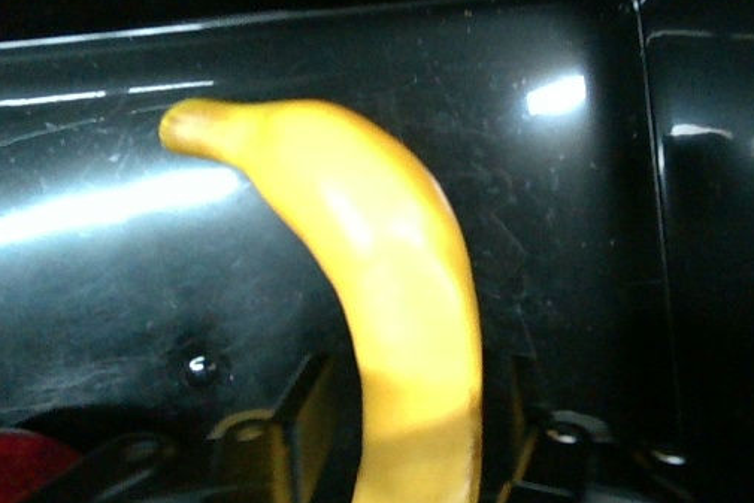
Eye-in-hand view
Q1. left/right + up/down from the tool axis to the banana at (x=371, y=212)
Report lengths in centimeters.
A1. 1.0 left; 5.9 up

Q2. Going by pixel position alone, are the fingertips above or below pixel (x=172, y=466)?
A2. above

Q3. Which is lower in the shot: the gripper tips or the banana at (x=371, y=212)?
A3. the gripper tips

